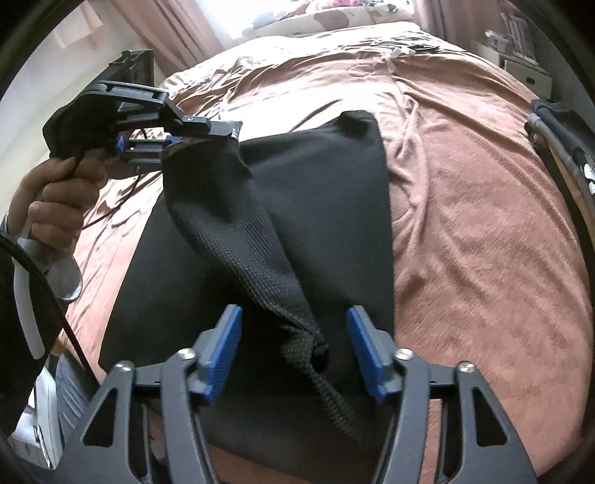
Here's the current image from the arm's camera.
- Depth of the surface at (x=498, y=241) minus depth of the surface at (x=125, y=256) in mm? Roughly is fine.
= -160
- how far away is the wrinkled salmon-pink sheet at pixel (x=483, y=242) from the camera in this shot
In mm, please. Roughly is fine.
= 141
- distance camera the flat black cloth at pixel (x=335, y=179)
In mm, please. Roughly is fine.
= 187
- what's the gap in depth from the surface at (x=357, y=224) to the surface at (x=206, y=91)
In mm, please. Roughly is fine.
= 374
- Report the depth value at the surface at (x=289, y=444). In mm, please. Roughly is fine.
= 108
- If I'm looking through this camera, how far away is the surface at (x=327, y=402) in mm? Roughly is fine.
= 114
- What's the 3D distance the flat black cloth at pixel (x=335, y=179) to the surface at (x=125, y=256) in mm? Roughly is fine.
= 319
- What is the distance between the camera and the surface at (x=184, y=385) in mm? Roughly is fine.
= 60
